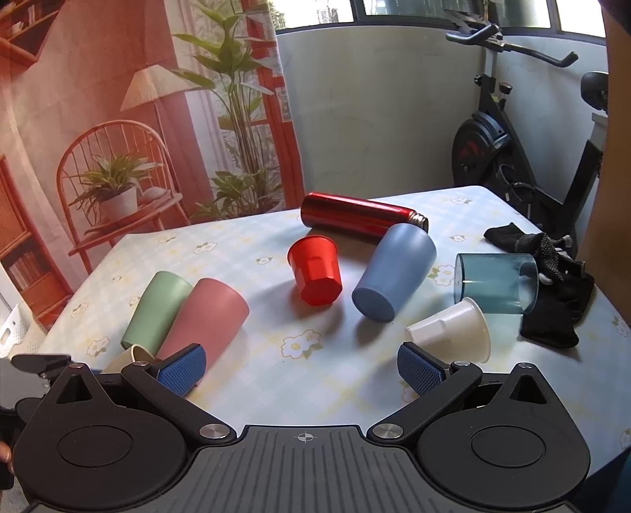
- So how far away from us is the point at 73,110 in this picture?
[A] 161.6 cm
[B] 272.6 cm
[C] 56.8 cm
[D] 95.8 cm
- [C] 56.8 cm
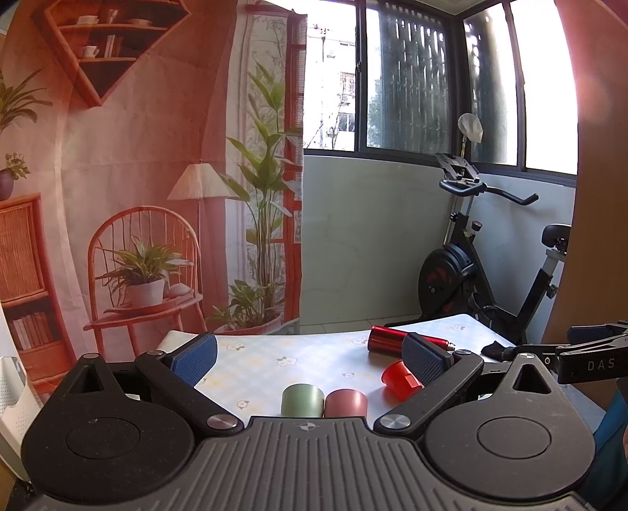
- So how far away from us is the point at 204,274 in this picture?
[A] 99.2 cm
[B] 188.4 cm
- [A] 99.2 cm
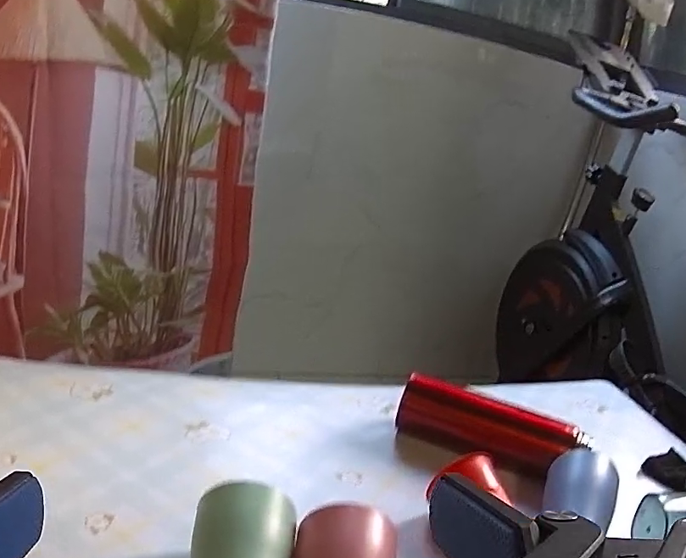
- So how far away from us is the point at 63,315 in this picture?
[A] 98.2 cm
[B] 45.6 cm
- [A] 98.2 cm
